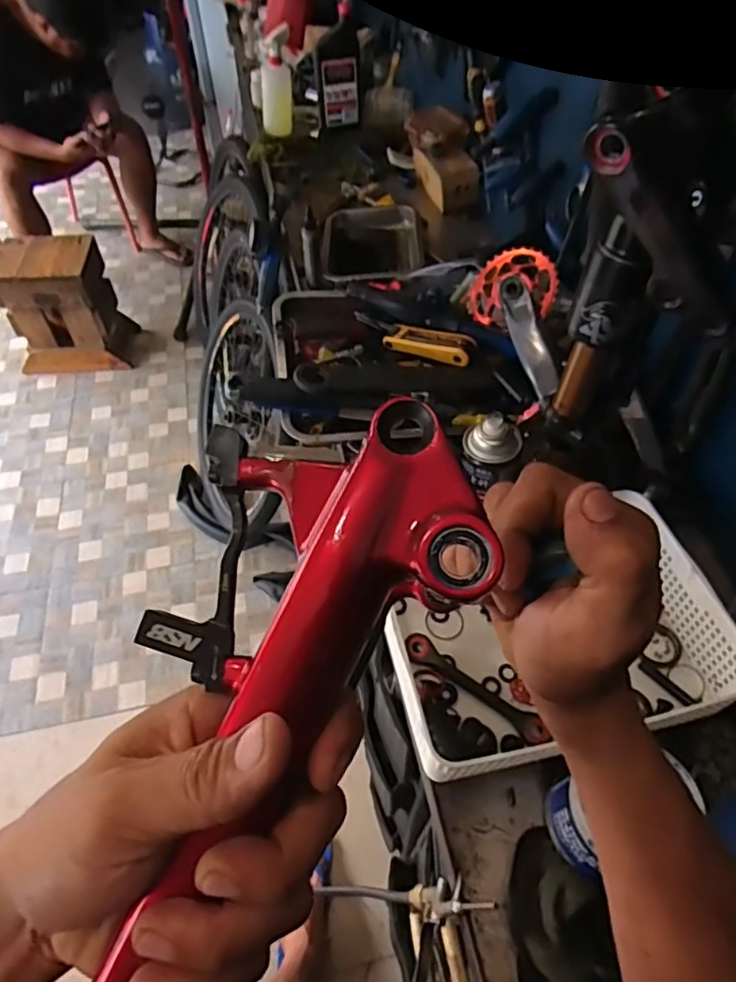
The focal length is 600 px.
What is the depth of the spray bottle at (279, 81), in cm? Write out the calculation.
Endpoints: (276, 27), (280, 139)
Actual span ≈ 27.5 cm
Span in pixels = √((280 − 276)² + (139 − 27)²) = 112 px
Distance = focal length × actual span / span in pixels = 600 × 27.5 / 112 = 147.3 cm
